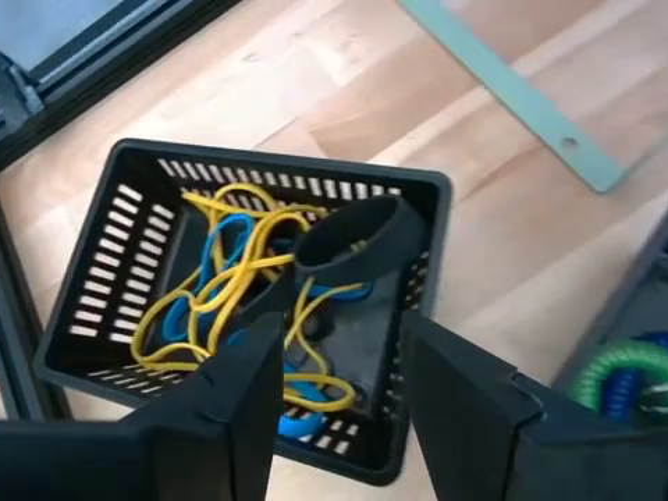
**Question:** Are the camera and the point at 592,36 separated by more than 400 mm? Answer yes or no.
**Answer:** no

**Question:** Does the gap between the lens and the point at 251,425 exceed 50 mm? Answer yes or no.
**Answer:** yes

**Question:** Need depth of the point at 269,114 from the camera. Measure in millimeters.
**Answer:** The point at 269,114 sits about 258 mm away.

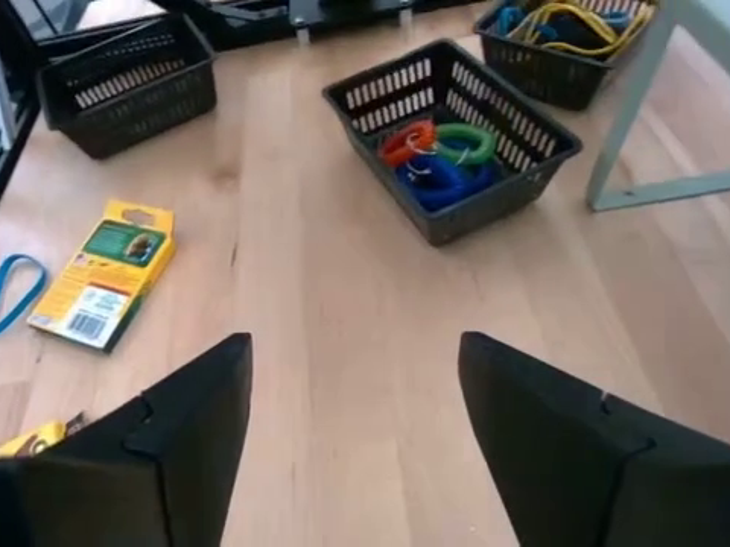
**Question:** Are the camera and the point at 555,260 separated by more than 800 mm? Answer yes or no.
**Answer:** no

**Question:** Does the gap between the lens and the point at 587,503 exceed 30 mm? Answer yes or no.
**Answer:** yes

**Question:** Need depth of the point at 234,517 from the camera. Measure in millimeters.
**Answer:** The point at 234,517 sits about 256 mm away.

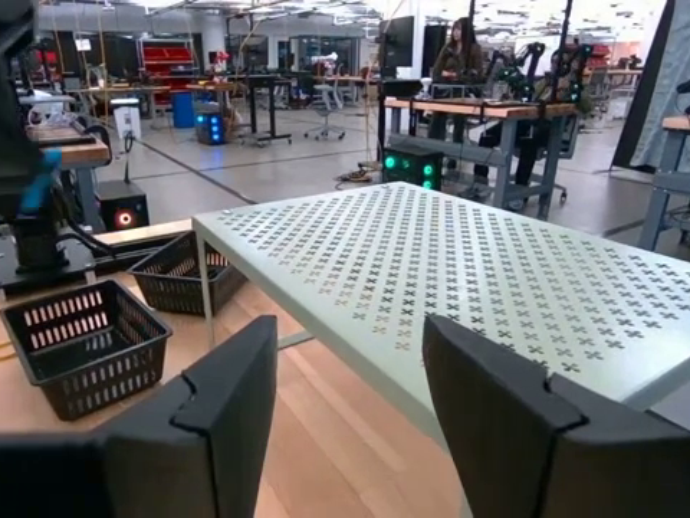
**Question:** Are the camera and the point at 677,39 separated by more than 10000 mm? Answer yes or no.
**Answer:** no

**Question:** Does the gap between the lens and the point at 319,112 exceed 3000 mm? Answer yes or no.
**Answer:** yes

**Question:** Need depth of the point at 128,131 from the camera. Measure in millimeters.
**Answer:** The point at 128,131 sits about 4814 mm away.

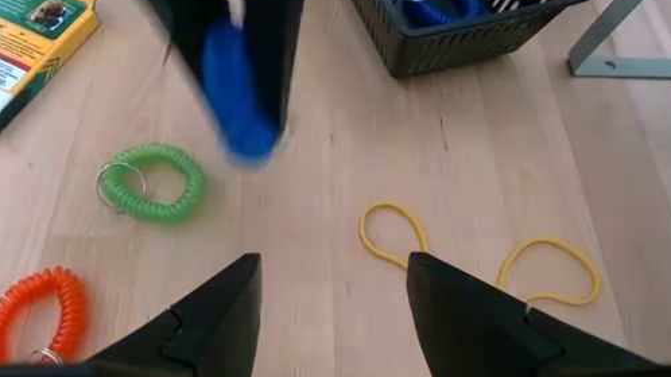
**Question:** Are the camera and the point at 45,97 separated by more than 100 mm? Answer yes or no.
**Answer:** yes

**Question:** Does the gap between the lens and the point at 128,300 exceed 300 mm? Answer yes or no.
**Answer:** no

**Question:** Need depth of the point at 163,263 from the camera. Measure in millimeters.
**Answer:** The point at 163,263 sits about 204 mm away.

